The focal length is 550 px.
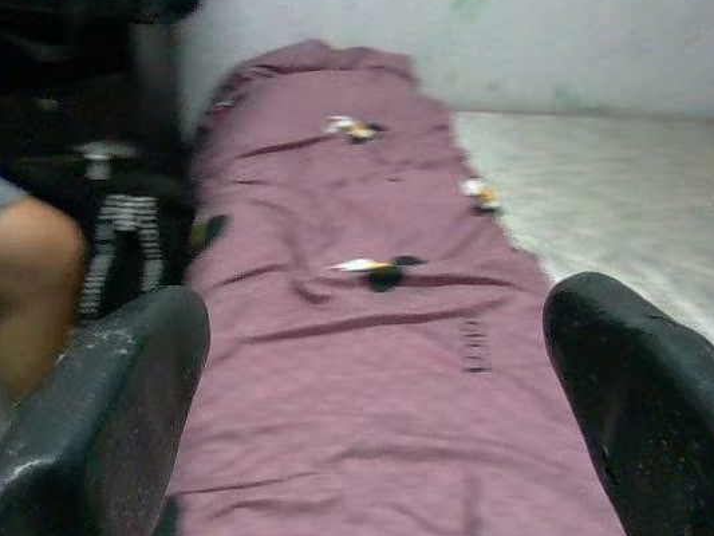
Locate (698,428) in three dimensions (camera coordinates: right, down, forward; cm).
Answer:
(3.8, 1.8, 6.2)

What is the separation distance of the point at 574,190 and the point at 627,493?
3.484ft

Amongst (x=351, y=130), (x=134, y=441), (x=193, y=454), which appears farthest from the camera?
(x=351, y=130)

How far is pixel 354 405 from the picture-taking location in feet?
1.76

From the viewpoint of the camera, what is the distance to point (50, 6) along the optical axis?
0.84 metres

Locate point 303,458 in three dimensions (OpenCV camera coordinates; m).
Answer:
(-0.048, 0.170, 0.482)

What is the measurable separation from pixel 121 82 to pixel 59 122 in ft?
0.45

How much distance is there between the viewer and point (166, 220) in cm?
102.2

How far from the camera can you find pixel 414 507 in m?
0.45

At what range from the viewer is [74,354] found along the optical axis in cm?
6.8

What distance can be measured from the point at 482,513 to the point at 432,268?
346 millimetres

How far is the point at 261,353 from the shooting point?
0.59 meters

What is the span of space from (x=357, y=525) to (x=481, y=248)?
46.7 cm

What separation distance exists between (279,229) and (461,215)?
29.2 centimetres

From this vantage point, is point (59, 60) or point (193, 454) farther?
point (59, 60)

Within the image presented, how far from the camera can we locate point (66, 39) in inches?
34.51

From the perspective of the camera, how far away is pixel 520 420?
1.766ft

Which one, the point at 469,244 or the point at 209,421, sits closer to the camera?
the point at 209,421

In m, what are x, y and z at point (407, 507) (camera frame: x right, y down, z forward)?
(0.042, 0.199, 0.450)

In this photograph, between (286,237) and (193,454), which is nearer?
(193,454)

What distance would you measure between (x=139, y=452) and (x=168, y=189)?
1018 millimetres

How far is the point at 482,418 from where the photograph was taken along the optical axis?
536mm

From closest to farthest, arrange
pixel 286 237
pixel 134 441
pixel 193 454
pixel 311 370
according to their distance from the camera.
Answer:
pixel 134 441 < pixel 193 454 < pixel 311 370 < pixel 286 237
